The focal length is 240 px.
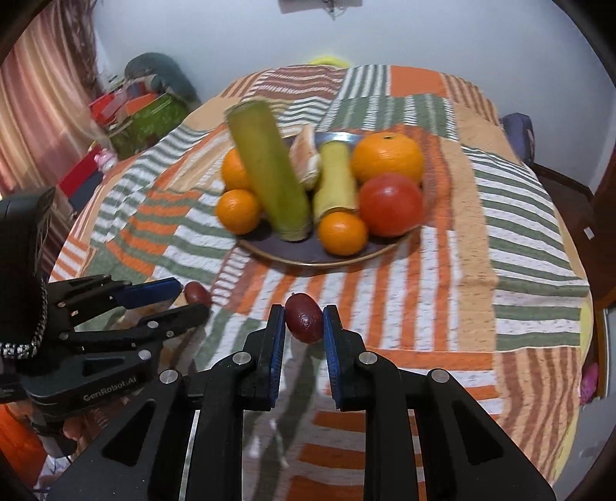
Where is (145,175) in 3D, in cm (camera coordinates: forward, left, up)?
(30.9, 25.1, 12.9)

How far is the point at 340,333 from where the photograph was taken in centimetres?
9.4

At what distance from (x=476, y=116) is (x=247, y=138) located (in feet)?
1.341

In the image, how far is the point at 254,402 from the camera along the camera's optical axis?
0.212ft

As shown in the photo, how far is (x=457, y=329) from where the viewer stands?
134 millimetres

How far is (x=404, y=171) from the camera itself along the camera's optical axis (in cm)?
17.1

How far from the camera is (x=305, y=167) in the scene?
0.589 ft

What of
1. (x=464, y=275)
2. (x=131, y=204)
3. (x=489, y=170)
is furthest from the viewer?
(x=131, y=204)

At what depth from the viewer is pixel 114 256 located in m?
0.220

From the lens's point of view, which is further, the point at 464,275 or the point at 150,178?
the point at 150,178

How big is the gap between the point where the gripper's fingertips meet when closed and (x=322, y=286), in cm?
4.0

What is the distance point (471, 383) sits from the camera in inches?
4.24

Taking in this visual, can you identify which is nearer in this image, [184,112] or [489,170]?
[489,170]

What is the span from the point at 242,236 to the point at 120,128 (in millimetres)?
1596

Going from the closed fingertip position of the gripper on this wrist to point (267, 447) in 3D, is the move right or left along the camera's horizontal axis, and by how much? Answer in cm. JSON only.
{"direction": "left", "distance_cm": 2.0}

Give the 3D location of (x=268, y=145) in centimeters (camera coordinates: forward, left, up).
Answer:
(15.0, 2.2, 7.5)

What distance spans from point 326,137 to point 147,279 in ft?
0.836

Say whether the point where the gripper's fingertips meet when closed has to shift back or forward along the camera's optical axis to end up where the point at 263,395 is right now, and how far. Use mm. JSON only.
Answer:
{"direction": "back", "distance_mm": 65}

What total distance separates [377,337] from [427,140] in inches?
10.36

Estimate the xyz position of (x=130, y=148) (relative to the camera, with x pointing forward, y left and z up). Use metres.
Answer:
(1.162, 1.132, 0.709)

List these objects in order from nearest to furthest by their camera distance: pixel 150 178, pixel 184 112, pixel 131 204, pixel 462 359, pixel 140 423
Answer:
pixel 140 423 → pixel 462 359 → pixel 131 204 → pixel 150 178 → pixel 184 112

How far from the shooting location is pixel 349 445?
97mm

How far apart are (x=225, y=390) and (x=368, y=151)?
193 mm

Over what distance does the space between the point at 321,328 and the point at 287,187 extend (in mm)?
102

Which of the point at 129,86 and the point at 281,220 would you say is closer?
the point at 281,220

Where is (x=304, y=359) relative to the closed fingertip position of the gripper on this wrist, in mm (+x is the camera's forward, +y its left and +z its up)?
(13, -1, -30)

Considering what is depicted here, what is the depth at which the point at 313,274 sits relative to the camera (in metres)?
0.171
